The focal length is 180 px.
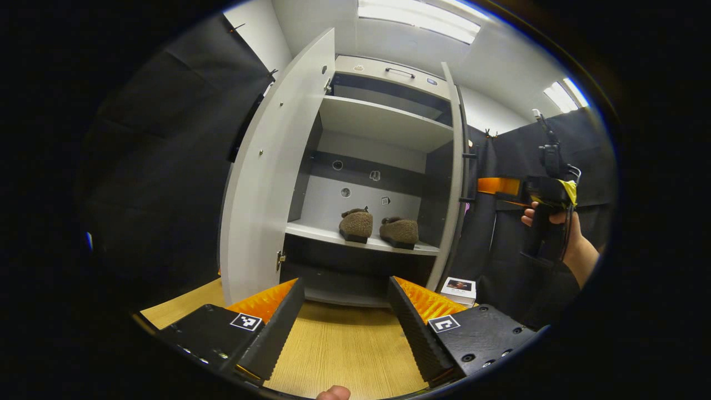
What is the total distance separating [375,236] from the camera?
56.6 cm

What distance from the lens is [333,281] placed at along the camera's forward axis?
0.528m

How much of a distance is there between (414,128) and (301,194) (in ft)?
1.559

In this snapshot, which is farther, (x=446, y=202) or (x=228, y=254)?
(x=446, y=202)

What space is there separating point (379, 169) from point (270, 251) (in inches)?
20.75

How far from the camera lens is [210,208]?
73.6cm

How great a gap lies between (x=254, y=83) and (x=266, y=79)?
0.592 ft

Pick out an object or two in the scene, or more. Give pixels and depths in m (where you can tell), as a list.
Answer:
- small white box (459,289)
- pale wooden floor (344,344)
- tall grey shoe cabinet (383,125): 0.559 m

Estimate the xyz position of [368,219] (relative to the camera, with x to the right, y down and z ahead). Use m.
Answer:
(0.033, 0.045, 0.407)

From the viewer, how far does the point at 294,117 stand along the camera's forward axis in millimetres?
302

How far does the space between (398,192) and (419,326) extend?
66.1 centimetres

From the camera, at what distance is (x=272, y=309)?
8.6cm

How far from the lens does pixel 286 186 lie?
37.3 cm

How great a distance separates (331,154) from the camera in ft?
2.244

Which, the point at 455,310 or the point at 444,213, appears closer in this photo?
the point at 455,310

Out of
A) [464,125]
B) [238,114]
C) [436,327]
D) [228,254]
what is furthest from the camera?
[238,114]

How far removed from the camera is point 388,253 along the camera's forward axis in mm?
680

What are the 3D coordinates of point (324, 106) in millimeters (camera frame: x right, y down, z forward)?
(-95, -347, 488)
